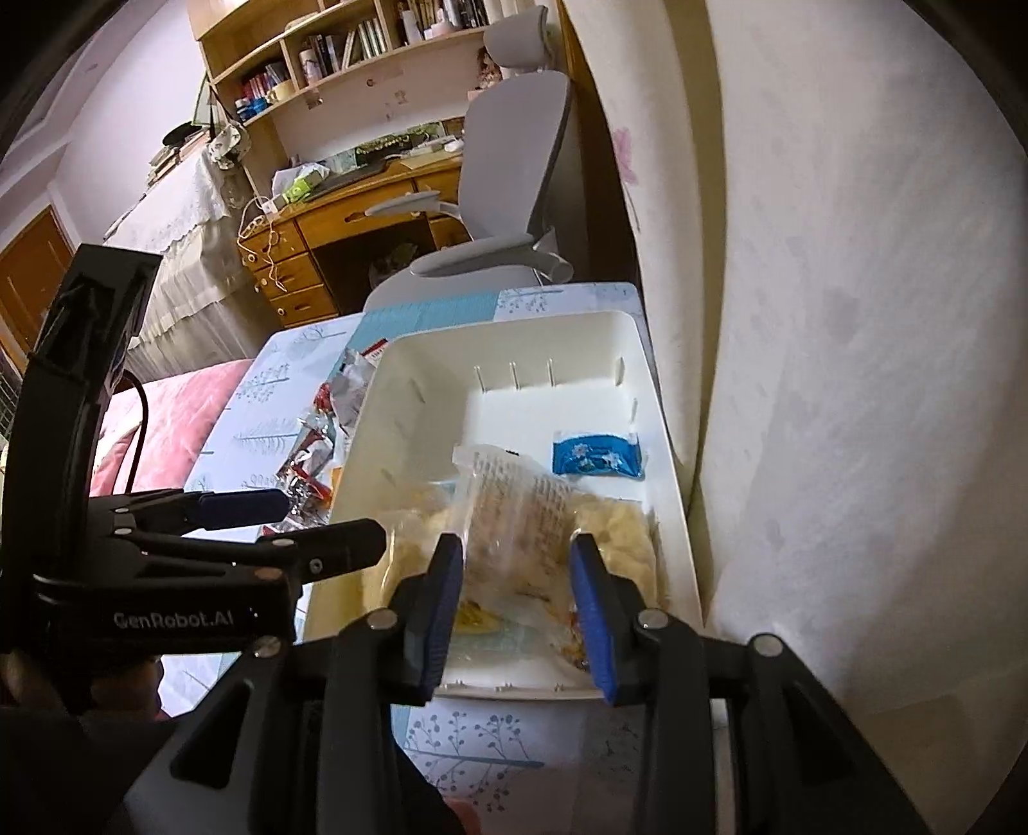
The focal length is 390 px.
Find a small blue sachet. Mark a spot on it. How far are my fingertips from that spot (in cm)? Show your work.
Where the fingertips would meet: at (519, 550), depth ≈ 12.9 cm
Small blue sachet: at (598, 455), depth ≈ 33.7 cm
Ahead = object depth - fingertip depth = 33.7 - 12.9 = 20.8 cm
Right of the fingertips ≈ 7.0 cm
Down from the fingertips ≈ -2.5 cm
Total distance = √(ahead² + right² + down²) = √(20.8² + 7.0² + (-2.5)²) = 22.1 cm
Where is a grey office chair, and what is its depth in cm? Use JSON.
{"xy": [502, 193], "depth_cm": 77.7}
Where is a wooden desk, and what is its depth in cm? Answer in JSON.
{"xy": [347, 225], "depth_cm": 112.7}
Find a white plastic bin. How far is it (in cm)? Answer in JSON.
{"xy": [412, 399], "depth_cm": 41.7}
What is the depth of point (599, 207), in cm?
79.5
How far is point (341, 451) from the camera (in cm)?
39.6
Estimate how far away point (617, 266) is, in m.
0.916
